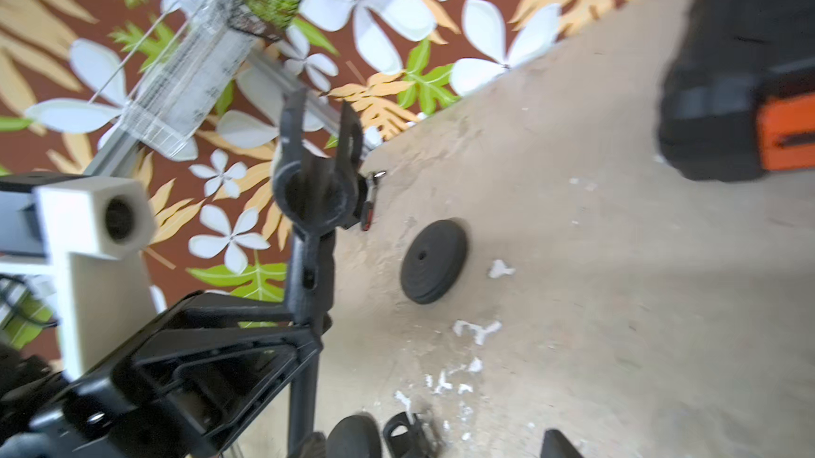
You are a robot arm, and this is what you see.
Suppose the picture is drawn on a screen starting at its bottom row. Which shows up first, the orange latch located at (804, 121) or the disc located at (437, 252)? the disc
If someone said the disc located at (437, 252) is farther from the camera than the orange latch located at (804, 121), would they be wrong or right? right
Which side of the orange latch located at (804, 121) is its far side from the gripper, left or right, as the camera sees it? right
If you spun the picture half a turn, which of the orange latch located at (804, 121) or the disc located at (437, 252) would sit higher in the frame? the disc
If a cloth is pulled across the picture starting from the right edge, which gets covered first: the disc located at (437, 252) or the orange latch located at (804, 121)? the orange latch
